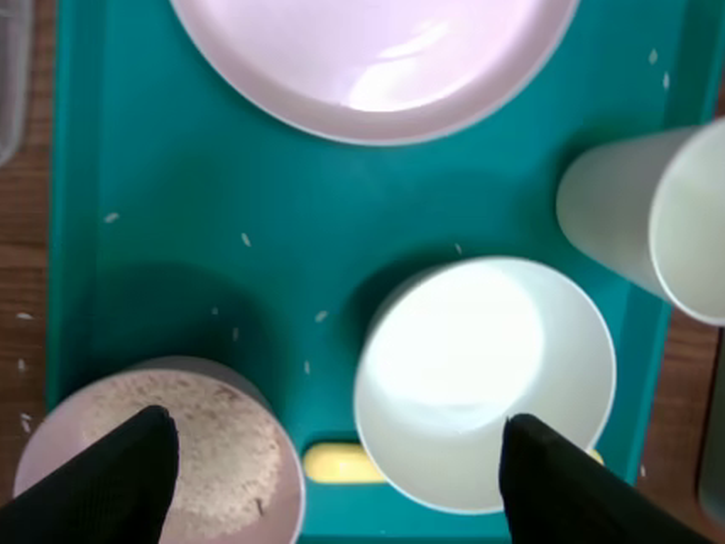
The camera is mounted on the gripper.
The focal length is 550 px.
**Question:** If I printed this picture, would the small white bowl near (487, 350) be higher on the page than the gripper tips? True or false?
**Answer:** True.

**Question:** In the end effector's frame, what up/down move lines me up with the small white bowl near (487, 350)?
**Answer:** Go 3.9 inches down.

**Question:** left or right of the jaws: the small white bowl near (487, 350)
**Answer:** I'm going with right.

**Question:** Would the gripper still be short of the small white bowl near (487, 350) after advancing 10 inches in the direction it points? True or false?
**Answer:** False.

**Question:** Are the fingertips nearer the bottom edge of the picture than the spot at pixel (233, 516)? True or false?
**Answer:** False.

